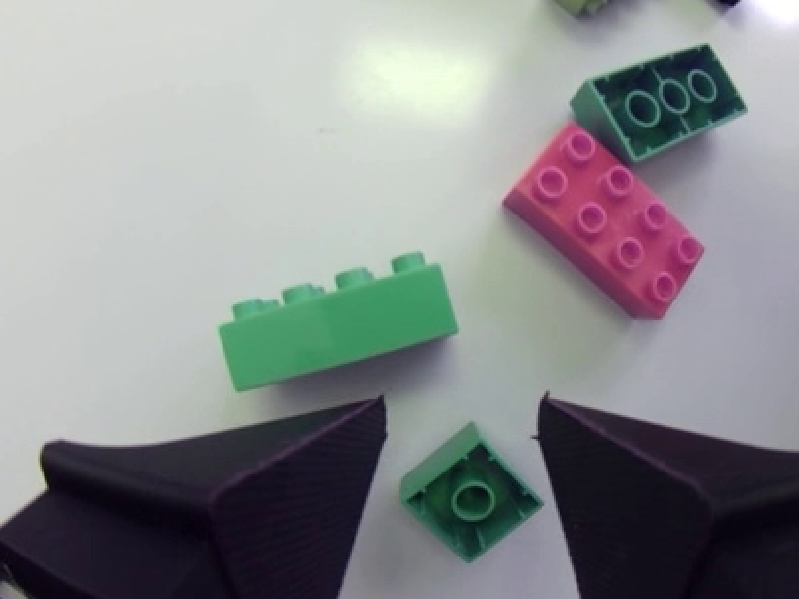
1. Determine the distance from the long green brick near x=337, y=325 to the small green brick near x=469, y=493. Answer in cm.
6.7 cm.
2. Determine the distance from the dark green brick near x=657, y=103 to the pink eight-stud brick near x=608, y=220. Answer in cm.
4.9 cm.
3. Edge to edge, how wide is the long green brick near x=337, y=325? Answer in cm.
2.0 cm.
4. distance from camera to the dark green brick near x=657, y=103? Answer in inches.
5.3 in.
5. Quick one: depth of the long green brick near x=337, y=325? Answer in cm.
11.2 cm.
